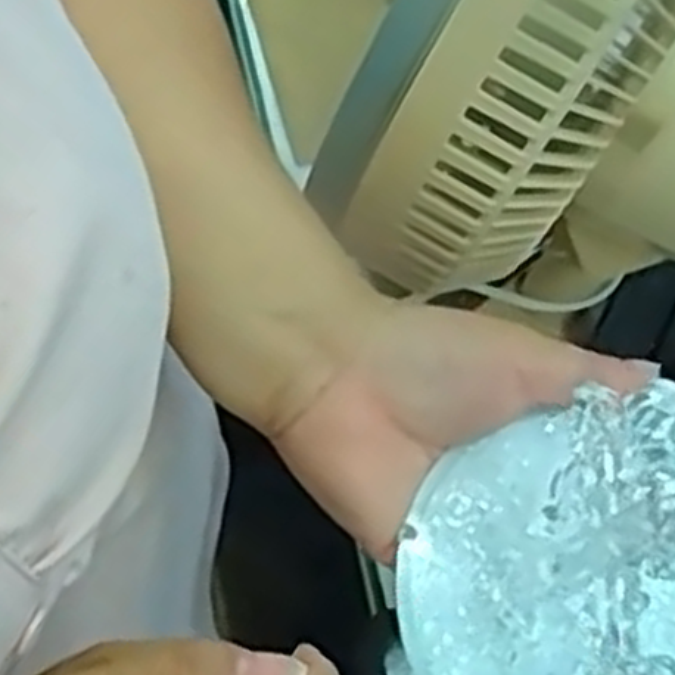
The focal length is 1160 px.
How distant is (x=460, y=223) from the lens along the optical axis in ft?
1.58

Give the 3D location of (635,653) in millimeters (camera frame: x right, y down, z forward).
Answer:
(90, 95, 370)

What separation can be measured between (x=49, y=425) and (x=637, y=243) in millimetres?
340

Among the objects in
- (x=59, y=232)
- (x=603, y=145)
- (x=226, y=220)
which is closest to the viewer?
(x=59, y=232)

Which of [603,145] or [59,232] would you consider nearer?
[59,232]

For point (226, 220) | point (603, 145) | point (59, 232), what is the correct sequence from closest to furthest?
point (59, 232) → point (226, 220) → point (603, 145)

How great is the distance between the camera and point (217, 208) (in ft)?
1.19

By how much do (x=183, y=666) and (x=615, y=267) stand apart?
310 mm

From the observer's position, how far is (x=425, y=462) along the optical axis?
14.80 inches

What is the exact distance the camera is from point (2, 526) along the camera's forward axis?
25.6 centimetres

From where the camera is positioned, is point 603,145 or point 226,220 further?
point 603,145

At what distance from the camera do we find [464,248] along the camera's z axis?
0.48 m

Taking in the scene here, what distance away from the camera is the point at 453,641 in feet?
1.21

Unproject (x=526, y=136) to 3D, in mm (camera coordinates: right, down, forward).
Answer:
(76, -82, 477)

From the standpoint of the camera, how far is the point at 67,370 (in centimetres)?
26.1

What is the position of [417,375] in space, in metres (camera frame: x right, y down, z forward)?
(0.024, 0.011, 0.362)

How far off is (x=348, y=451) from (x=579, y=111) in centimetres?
19.4

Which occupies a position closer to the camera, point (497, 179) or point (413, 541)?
point (413, 541)

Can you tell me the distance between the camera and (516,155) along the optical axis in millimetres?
476

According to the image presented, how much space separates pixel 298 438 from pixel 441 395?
0.05 m

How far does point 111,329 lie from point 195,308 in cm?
8.8

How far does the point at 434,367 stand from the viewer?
0.36 metres

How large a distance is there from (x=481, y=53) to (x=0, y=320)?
11.24 inches
